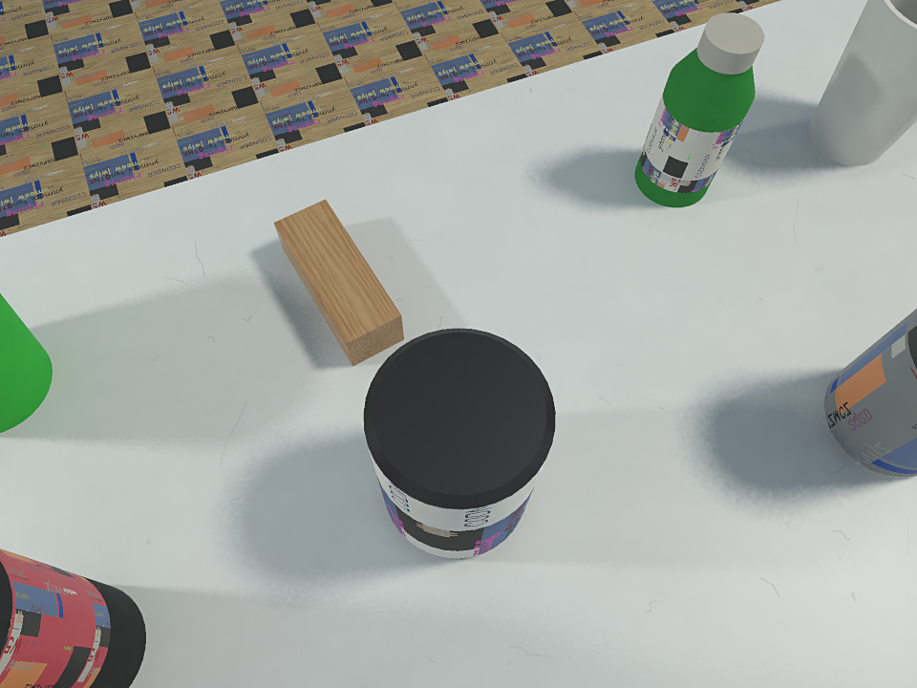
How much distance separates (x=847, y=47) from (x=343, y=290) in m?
0.33

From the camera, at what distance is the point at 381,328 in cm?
37.8

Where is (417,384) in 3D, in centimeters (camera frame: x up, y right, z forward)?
(-1.6, -1.6, 27.3)

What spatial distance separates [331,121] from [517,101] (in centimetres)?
125.6

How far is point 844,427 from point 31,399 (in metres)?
0.43

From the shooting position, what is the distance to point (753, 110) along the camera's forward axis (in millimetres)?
488

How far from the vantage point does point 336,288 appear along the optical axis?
38.6 centimetres

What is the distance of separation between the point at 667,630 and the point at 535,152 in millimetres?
298

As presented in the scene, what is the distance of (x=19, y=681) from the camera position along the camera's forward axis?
23.9cm

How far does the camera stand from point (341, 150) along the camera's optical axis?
46.6cm

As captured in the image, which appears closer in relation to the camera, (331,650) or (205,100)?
(331,650)

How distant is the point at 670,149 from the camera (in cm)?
41.1

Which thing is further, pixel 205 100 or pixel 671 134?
pixel 205 100

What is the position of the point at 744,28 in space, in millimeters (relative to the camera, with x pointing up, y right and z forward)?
(161, 146, 361)

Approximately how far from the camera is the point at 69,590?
0.27 meters

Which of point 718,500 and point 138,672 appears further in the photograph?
point 718,500

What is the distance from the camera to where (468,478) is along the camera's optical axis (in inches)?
10.11

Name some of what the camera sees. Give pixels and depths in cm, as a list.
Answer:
- can (458, 439): 26.3 cm
- bottle (700, 112): 38.0 cm
